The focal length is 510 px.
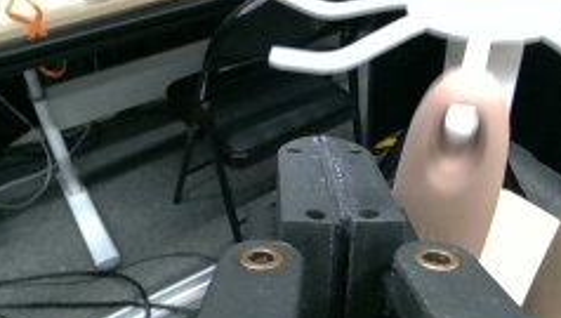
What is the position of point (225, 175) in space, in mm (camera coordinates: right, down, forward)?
(-137, 42, 1277)

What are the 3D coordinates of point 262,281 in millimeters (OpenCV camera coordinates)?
(-2, 17, 69)

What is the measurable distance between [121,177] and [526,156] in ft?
4.486

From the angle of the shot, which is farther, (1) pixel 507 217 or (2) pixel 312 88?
(2) pixel 312 88

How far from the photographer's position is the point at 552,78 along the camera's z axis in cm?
142.4

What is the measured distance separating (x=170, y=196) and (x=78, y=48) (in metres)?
0.860

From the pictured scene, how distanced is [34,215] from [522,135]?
158.9 centimetres

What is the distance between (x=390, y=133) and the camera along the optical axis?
174.5 centimetres

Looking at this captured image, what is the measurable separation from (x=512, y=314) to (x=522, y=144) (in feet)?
5.633

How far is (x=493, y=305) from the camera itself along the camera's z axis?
6.4 cm

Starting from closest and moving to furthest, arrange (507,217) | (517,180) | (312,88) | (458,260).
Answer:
(458,260) → (507,217) → (312,88) → (517,180)

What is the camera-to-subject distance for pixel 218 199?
1.696 metres

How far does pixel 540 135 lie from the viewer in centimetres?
152.9

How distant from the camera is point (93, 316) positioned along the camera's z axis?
4.379 ft

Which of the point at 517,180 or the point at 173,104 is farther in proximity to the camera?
the point at 517,180

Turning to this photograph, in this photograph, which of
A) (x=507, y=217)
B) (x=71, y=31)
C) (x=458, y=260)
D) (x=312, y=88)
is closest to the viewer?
(x=458, y=260)

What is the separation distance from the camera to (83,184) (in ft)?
5.612

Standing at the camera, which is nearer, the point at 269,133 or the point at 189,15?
the point at 189,15

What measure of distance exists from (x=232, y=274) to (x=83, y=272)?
5.027 ft

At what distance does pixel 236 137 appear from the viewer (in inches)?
48.30

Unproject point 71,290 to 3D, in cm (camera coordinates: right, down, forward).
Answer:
(-57.9, 36.8, 140.7)

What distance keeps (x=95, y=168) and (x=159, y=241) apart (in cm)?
49.6

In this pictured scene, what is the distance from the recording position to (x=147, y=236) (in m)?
1.569
